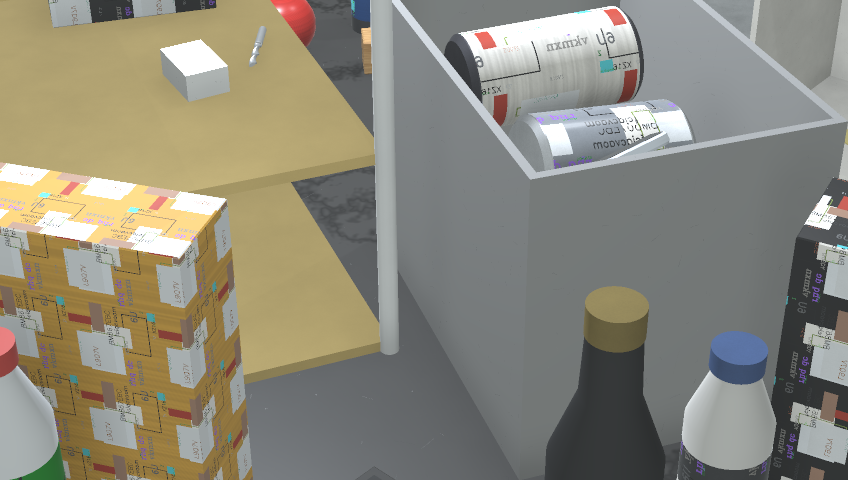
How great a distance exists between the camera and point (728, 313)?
3.048 feet

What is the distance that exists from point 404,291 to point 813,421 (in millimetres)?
356

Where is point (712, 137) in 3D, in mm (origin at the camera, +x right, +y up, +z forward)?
(198, 70, 1033)

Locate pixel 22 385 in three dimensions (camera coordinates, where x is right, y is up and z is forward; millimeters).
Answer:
(-211, -77, 791)

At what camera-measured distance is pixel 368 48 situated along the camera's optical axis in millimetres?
1404

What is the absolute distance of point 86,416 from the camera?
84.8 centimetres

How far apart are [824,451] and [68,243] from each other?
44.2 centimetres

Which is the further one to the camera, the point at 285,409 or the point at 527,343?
the point at 285,409

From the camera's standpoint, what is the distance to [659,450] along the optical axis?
74.7cm

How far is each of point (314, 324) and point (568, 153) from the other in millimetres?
236

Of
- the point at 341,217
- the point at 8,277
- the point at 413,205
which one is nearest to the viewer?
the point at 8,277

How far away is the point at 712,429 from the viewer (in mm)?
807

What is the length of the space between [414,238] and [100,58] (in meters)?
0.263

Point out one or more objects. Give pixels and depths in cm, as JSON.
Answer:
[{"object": "block", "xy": [195, 70], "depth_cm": 103.1}, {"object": "can", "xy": [551, 63], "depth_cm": 98.3}]

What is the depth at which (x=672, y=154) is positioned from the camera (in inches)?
33.43

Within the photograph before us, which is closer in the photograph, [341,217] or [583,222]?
[583,222]

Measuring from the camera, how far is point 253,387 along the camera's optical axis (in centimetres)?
102.6

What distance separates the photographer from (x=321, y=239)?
1.166 m
